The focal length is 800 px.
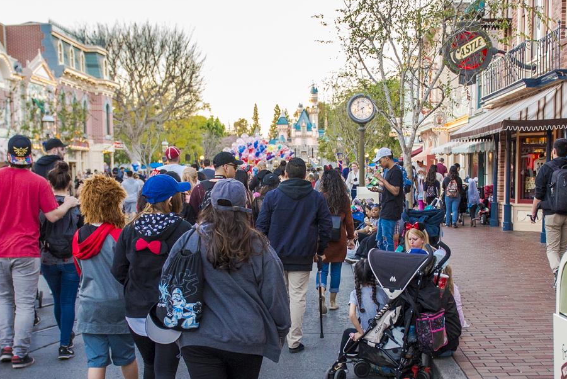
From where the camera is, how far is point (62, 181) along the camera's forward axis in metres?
7.82

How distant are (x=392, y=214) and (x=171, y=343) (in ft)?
24.8

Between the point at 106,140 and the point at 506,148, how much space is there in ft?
137

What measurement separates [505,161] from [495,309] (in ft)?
55.9

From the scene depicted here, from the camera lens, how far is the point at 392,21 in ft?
48.2

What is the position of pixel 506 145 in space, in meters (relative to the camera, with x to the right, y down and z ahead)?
(6.92, -1.35, 24.66)

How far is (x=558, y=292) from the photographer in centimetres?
355

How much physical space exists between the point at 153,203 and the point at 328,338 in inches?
156

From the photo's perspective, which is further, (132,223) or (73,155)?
(73,155)

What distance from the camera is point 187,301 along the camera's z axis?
4.26m

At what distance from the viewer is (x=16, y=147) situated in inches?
284

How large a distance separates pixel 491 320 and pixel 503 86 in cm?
1618

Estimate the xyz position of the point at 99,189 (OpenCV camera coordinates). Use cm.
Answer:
(-132, 1, 582)

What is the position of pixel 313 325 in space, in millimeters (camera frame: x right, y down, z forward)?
(352, 1618, 9367)

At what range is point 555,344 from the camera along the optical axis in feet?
11.4

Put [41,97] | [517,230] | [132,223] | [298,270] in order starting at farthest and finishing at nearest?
[41,97]
[517,230]
[298,270]
[132,223]

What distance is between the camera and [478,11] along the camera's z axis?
50.2ft

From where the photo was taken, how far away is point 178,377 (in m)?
6.93

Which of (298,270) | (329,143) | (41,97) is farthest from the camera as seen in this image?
(329,143)

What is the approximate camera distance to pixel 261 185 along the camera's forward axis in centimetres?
1154

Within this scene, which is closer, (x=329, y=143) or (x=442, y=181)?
(x=442, y=181)

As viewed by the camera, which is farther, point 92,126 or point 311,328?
point 92,126

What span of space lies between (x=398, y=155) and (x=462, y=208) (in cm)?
1160
